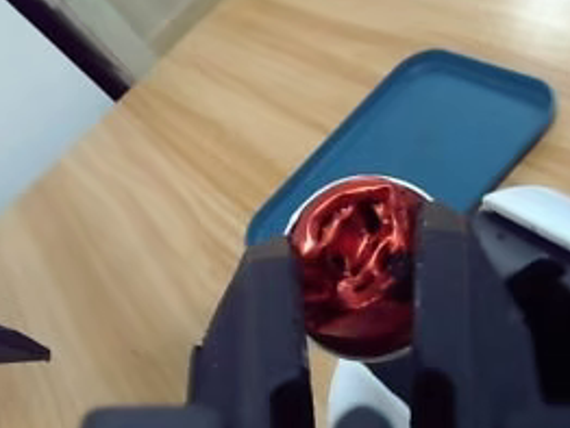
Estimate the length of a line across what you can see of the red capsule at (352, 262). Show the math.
True size: about 3.3 cm
Opposite edges: (341, 354), (364, 176)
Size in pixels = sqrt((364 - 341)^2 + (354 - 176)^2) = 179 px
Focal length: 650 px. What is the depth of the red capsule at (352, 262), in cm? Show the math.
Depth = focal length * true size / size in pixels = 650 * 3.3 / 179 = 12.0 cm
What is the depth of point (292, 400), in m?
0.077
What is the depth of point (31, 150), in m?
0.868
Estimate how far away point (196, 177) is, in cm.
64.9
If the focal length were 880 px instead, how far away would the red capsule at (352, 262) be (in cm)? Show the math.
Depth = focal length * true size / size in pixels = 880 * 3.3 / 179 = 16.2 cm
